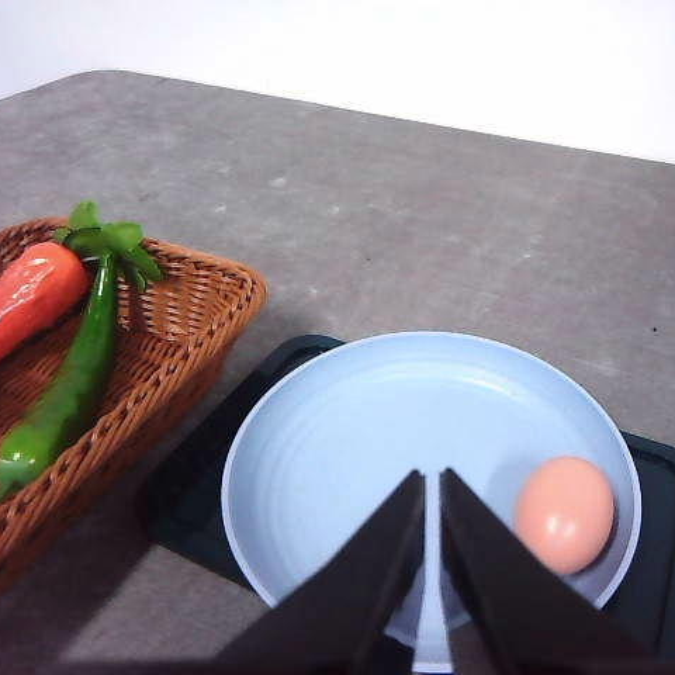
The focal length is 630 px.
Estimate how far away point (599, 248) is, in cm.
53.3
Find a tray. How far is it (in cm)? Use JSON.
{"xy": [664, 564], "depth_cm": 30.3}
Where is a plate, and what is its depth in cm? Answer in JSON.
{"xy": [377, 450], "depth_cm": 35.0}
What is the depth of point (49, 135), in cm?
70.6
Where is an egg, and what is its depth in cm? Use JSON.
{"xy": [566, 513], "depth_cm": 27.9}
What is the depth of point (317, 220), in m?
0.56
